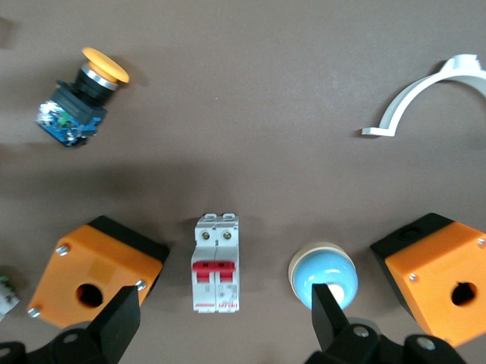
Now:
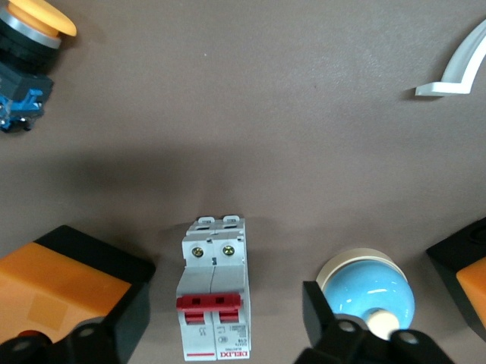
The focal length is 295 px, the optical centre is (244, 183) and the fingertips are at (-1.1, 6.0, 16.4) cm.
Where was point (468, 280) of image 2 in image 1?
[392, 264]
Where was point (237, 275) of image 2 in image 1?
[232, 252]
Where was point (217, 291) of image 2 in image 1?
[219, 260]
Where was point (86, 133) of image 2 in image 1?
[127, 149]
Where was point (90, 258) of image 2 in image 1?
[125, 239]
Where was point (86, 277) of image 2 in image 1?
[126, 251]
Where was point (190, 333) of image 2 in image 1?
[198, 289]
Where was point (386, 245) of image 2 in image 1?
[341, 240]
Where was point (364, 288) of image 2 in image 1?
[323, 269]
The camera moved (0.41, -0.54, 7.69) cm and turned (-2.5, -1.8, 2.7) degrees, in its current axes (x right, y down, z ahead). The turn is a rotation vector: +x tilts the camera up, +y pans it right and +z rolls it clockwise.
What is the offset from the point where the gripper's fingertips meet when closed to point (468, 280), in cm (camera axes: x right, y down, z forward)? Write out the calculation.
Match in image 1: (392, 264)
Lens distortion: small
With the camera's turn undone = (392, 264) rotated by (2.5, 1.8, -2.7) degrees = (406, 244)
Shift in x = 406 - 468 = -62 px
Pixels from centre = 406 - 244 = 162 px
Depth = (focal length * move right - pixels from centre * move ahead) / shift = (295 * 0.41 - 162 * 7.69) / (-62) = (120.95 - 1245.78) / (-62) = -1124.83 / (-62) = 18.1 cm
Right of the camera: about 13.9 cm
Down from the camera: about 6.1 cm
From the fingertips = (right, down, depth) - fingertips = (13.9, 6.1, 18.1) - (-1.1, 6.0, 16.4) = (15.0, 0.1, 1.7) cm
If I closed now, would that point be between the fingertips? no
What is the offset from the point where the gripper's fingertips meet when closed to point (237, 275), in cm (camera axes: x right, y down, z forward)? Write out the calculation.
Match in image 1: (232, 252)
Lens distortion: small
With the camera's turn undone = (232, 252) rotated by (2.5, 1.8, -2.7) degrees = (244, 239)
Shift in y = 239 - 275 = -36 px
Pixels from centre = 239 - 183 = 56 px
Depth = (focal length * move down - pixels from centre * move ahead) / shift = (295 * (-0.54) - 56 * 7.69) / (-36) = (-159.3 - 430.64) / (-36) = -589.94 / (-36) = 16.4 cm
Right of the camera = (x - centre x) * depth / focal length = (237 - 244) * 16.4 / 295 = -0.4 cm
Down from the camera = (y - centre y) * depth / focal length = (275 - 183) * 16.4 / 295 = 5.1 cm
From the fingertips = (right, down, depth) - fingertips = (-0.4, 5.1, 16.4) - (-1.1, 6.0, 16.4) = (0.7, -0.9, 0.0) cm
If I closed now, would that point be between the fingertips? yes
